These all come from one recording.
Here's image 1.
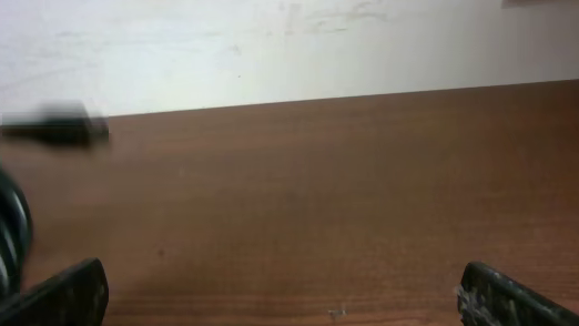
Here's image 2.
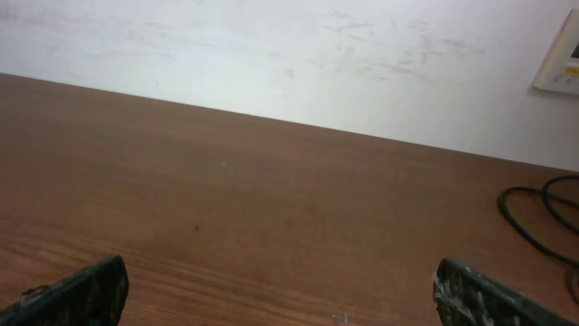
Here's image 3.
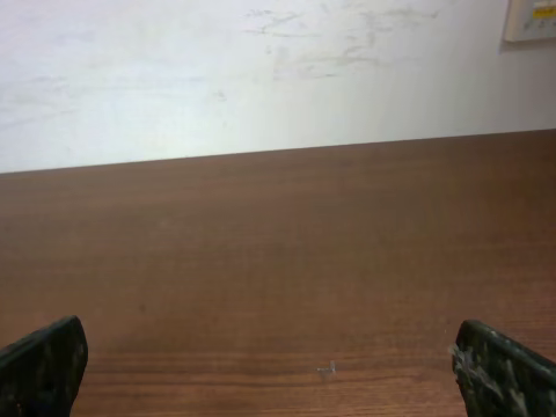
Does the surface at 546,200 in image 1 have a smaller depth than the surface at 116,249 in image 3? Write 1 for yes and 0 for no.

1

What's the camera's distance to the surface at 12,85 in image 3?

Roughly 55.9 cm

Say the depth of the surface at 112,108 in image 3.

Roughly 58.0 cm

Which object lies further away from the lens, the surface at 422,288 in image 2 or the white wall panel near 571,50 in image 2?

The white wall panel near 571,50 in image 2

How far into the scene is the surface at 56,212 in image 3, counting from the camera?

Roughly 50.1 cm

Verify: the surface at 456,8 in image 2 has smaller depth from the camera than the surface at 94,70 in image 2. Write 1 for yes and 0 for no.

1

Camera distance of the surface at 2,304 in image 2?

Roughly 24.0 cm

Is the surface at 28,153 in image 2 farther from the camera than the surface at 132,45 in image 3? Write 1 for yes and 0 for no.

0

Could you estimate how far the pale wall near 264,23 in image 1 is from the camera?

Roughly 55.1 cm

